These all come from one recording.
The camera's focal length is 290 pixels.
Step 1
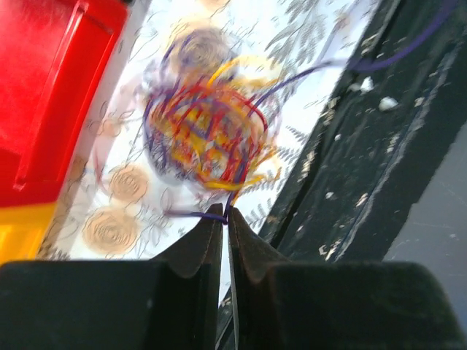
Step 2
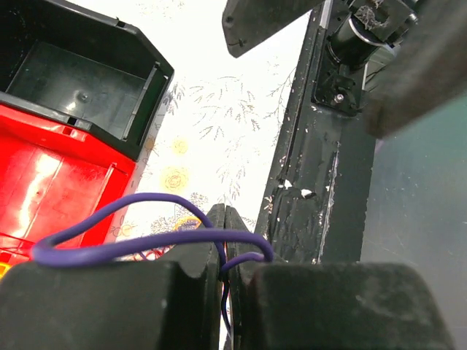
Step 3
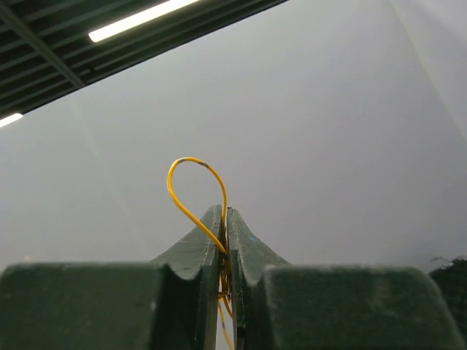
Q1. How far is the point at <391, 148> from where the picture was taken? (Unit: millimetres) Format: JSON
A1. {"answer_mm": 694}

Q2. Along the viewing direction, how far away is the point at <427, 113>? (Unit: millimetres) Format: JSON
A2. {"answer_mm": 707}

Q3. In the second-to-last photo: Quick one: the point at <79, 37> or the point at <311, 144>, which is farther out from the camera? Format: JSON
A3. {"answer": "point at <311, 144>"}

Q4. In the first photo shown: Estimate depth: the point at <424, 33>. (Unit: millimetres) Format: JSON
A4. {"answer_mm": 231}

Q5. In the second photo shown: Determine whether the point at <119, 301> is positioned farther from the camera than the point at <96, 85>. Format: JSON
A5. {"answer": false}

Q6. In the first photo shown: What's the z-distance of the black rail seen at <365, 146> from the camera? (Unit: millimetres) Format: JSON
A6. {"answer_mm": 251}

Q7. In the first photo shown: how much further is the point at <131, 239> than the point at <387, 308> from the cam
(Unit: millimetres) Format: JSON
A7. {"answer_mm": 193}

